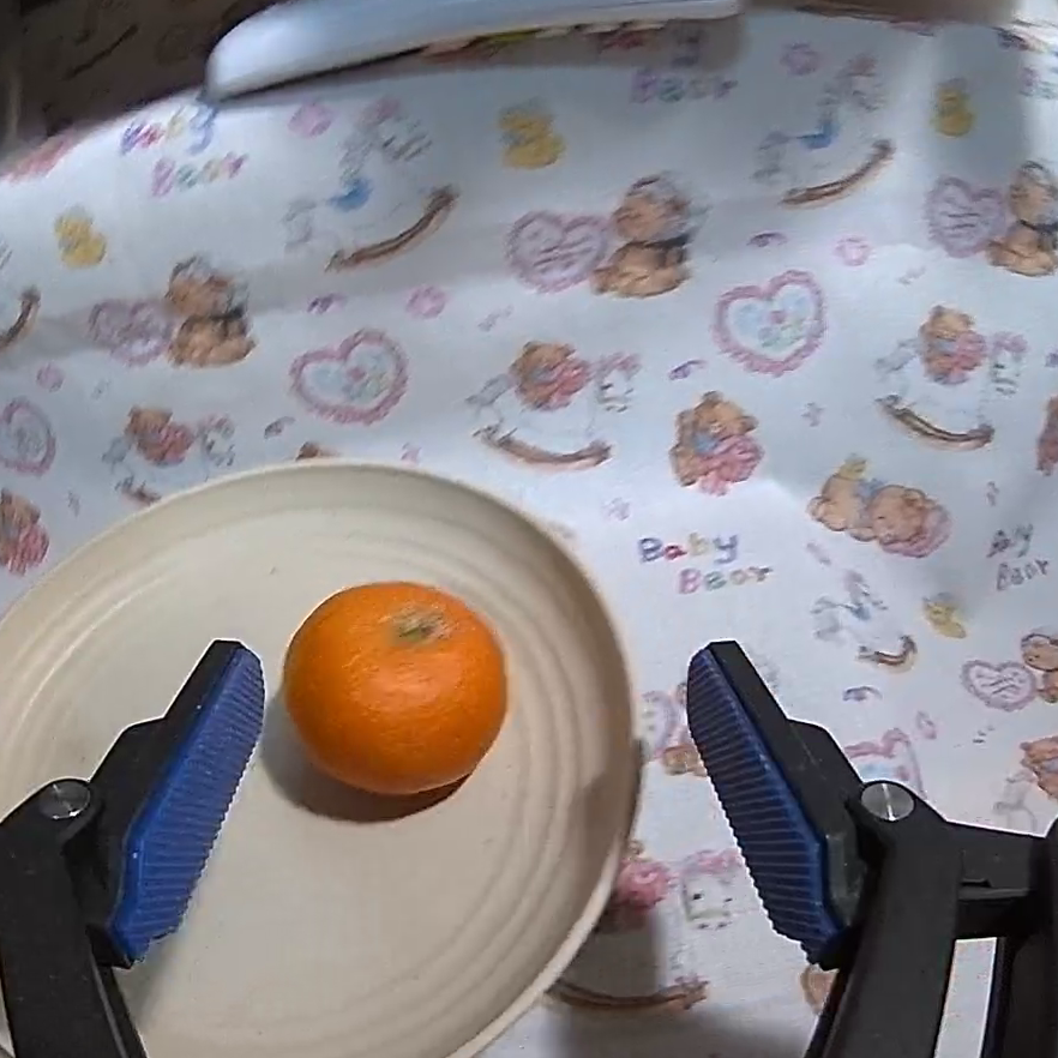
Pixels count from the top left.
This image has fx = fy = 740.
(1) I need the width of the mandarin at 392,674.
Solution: 48 mm
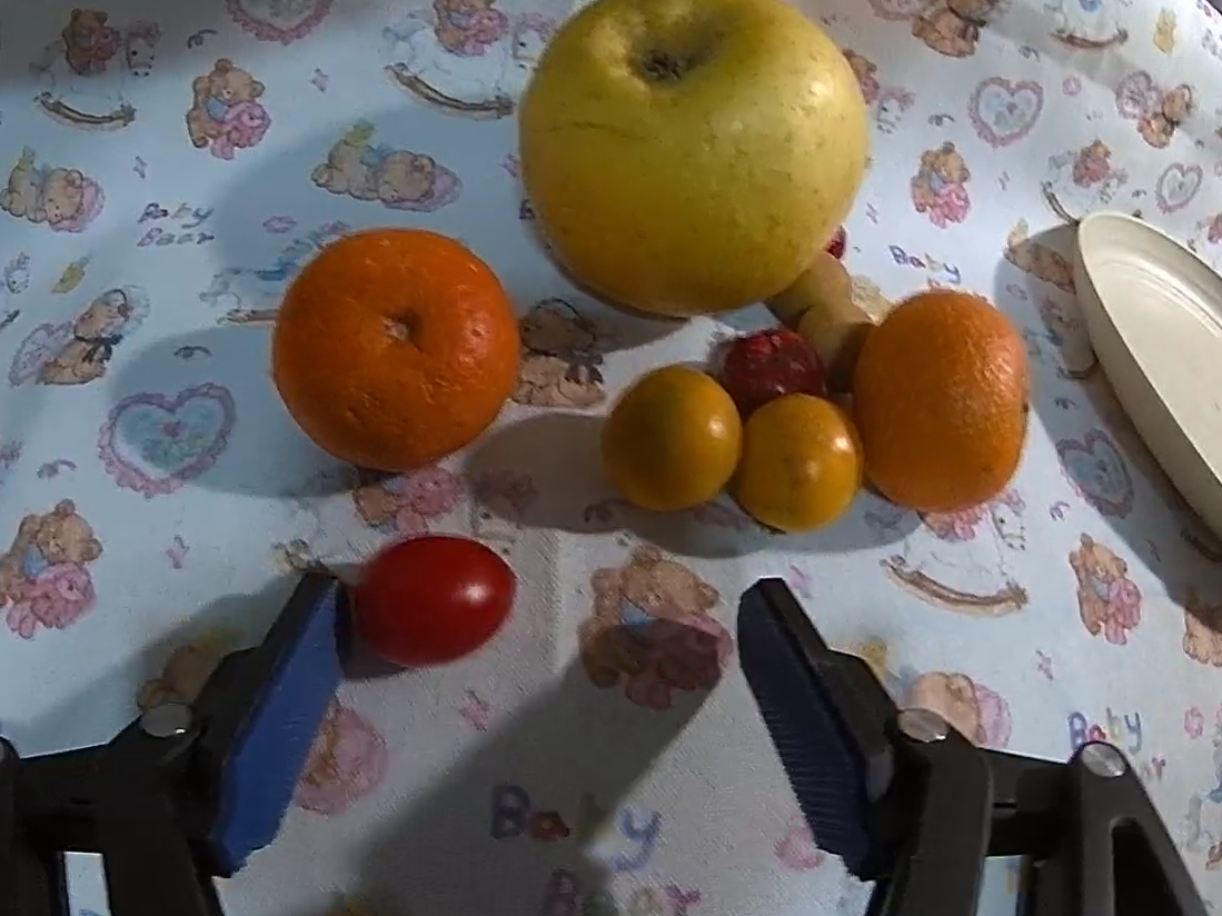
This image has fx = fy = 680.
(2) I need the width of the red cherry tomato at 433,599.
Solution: 27 mm
